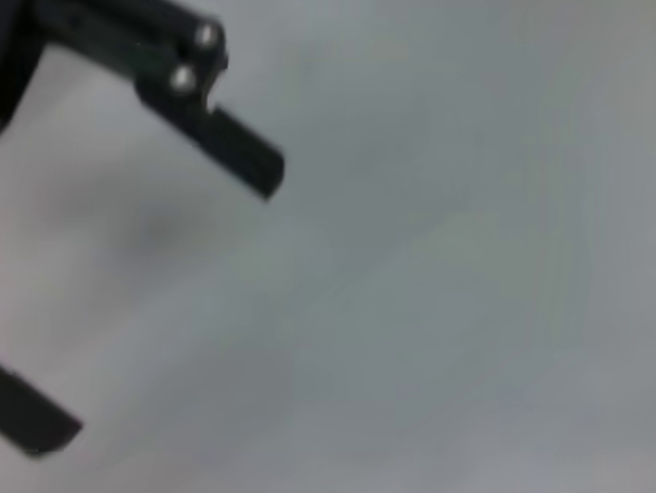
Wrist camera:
The range from the camera to point (407, 447) is 27 cm.
Looking through the camera, point (268, 388) is about 29 cm away.
Depth-wise, of point (232, 5) and point (576, 370), the nearer is point (576, 370).
Point (501, 206) lies at roughly 28 cm from the camera.
From the look of it, point (166, 428) is 29 cm from the camera.
Point (417, 157) lies at roughly 30 cm from the camera.
The Euclidean distance from point (166, 428) to point (417, 157) measures 11 cm.
